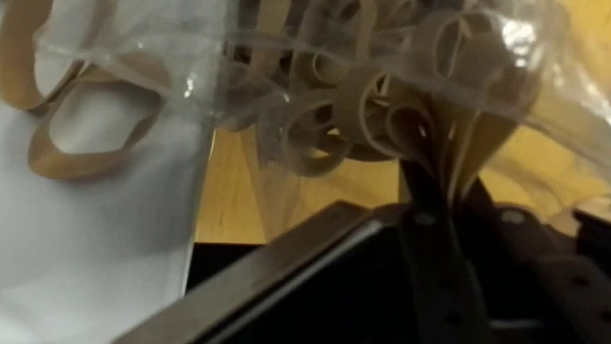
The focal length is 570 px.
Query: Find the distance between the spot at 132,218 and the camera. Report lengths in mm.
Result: 210mm.
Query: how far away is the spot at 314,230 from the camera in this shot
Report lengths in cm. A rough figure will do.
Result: Roughly 12cm.
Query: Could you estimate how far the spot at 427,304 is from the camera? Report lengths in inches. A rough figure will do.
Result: Its depth is about 4in.
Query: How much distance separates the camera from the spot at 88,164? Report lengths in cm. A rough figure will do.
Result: The camera is 19cm from the spot at 88,164.
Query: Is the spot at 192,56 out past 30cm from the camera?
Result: no
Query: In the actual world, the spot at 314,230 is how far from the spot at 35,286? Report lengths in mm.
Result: approx 149mm
